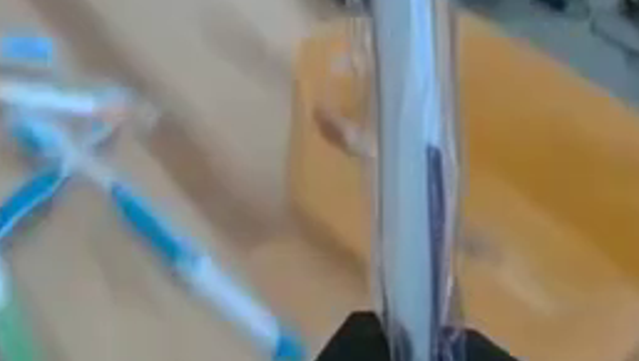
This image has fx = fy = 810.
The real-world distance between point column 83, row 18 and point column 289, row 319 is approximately 25.6 cm.
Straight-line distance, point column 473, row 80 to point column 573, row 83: 5.8 cm.
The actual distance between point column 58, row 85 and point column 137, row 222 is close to 11.6 cm.
